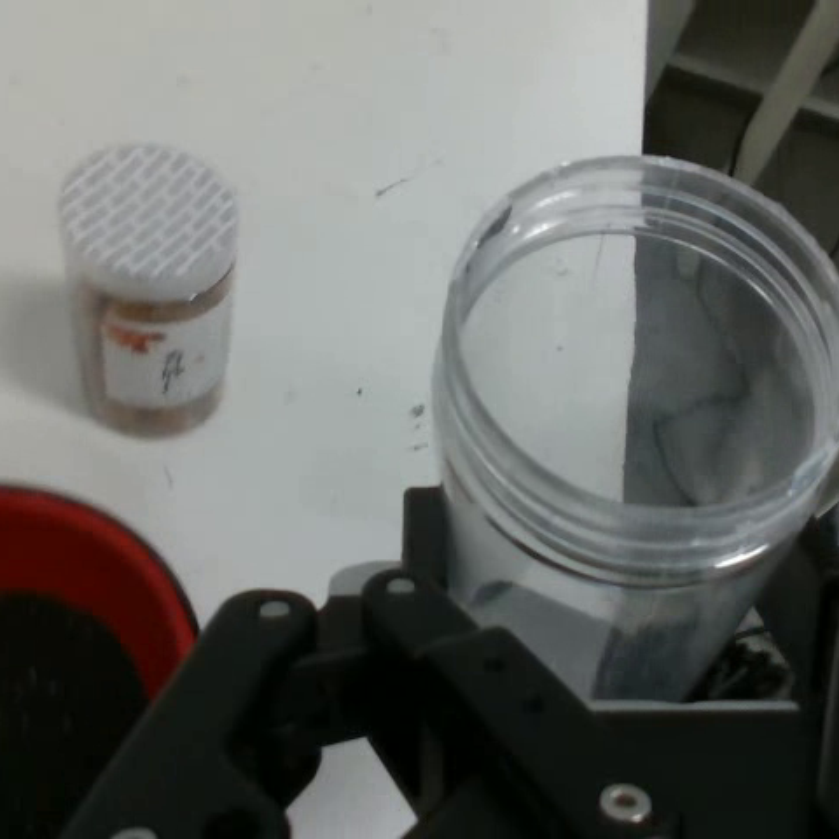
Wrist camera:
The jar seen at column 145, row 214 appears at a camera distance of 38.6 cm.
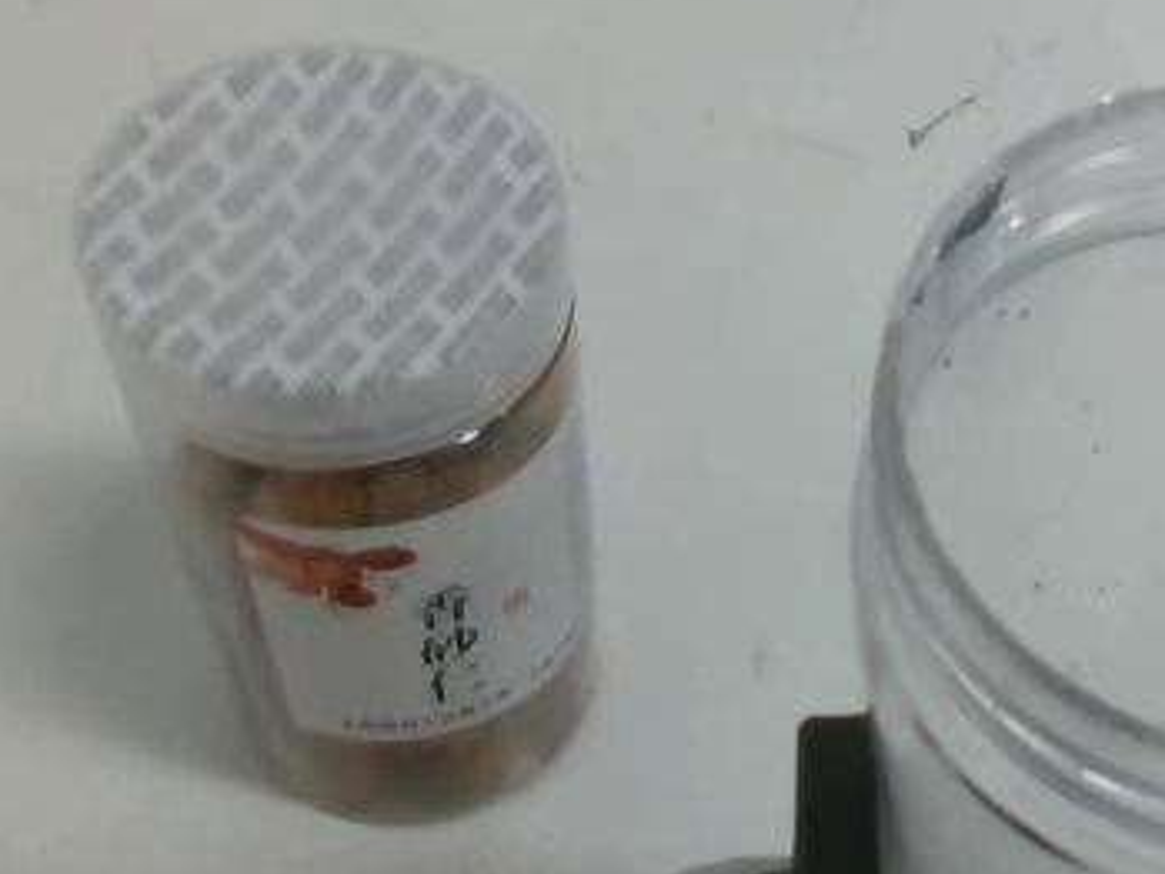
The jar seen at column 325, row 235 appears at a camera distance of 26.8 cm.
